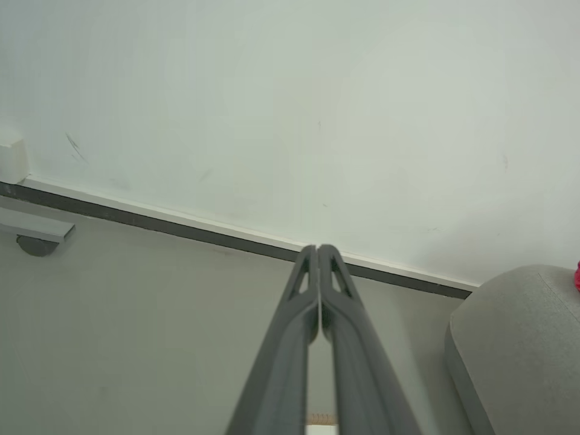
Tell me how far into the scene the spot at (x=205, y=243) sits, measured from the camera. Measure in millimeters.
approximately 765 mm

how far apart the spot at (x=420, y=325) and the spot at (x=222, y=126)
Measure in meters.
approximately 0.696 m

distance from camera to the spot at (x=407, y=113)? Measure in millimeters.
approximately 574 mm

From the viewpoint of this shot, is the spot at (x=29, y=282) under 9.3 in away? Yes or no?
no

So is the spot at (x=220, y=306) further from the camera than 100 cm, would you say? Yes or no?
no

